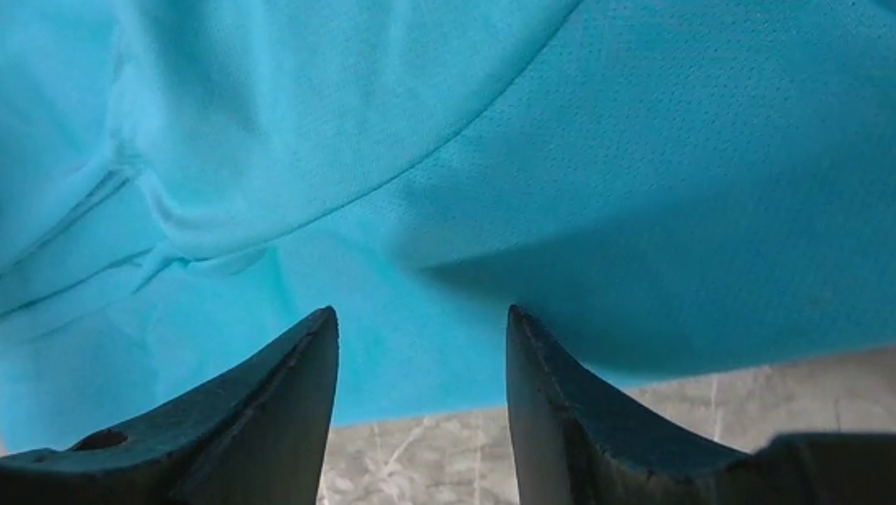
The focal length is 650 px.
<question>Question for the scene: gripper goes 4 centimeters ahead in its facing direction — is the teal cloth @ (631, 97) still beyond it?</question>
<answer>No</answer>
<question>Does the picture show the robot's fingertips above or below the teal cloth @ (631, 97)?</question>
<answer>Below</answer>
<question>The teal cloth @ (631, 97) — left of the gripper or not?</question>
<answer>No</answer>
